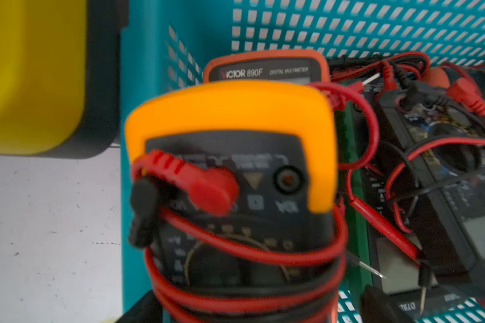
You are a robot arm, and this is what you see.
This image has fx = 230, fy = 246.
In the wrist view, how should the gripper be shifted to sit in line with the orange-yellow multimeter located at 232,116?
=> Left 1 cm, then up 7 cm.
How far away does the orange-yellow multimeter located at 232,116 sit from the point where this was shot?
=> 6 cm.
